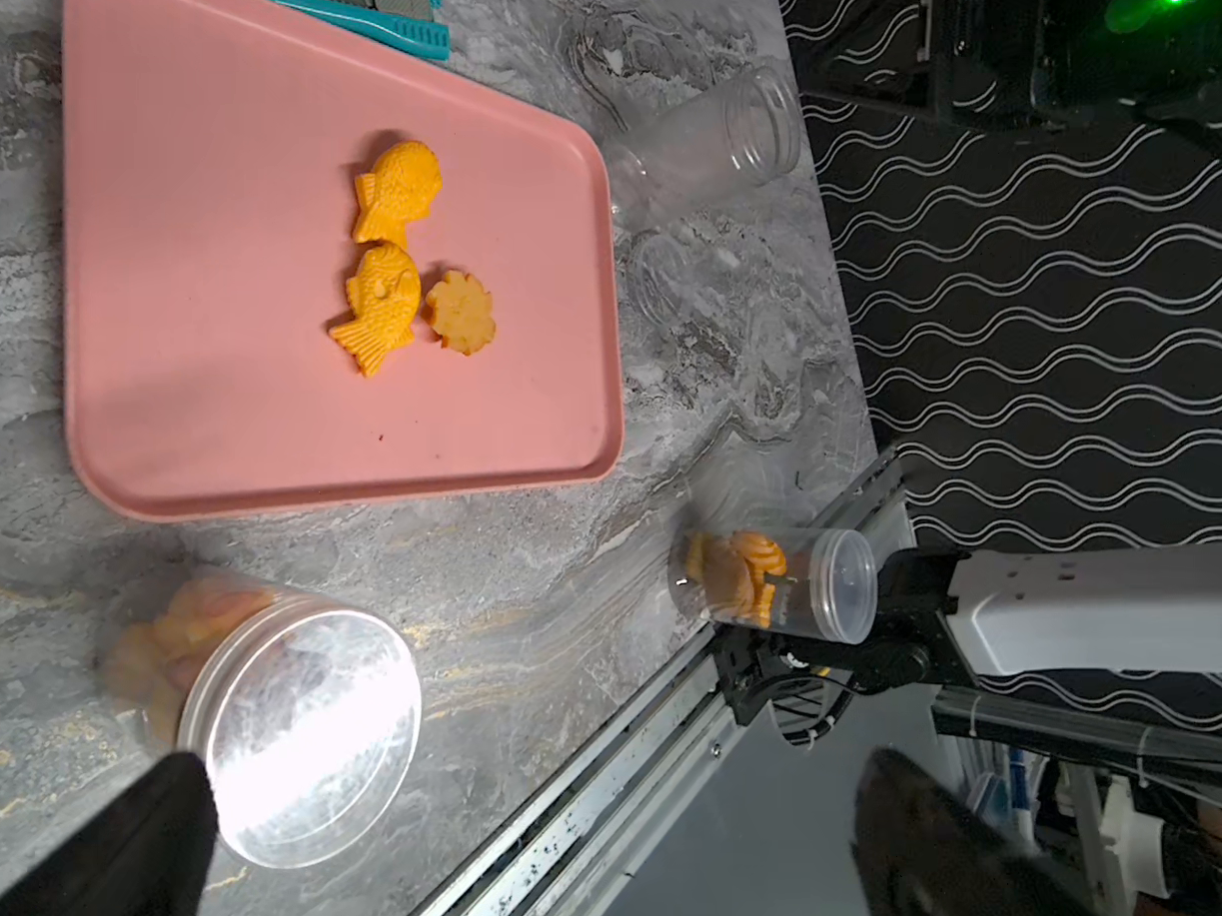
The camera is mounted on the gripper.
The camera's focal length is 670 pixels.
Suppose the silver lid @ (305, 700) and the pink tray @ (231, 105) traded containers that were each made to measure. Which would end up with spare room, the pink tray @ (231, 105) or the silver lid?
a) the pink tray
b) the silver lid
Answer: b)
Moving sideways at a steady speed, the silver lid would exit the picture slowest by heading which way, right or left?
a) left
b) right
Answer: b)
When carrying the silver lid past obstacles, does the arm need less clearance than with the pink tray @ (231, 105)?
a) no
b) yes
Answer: b)
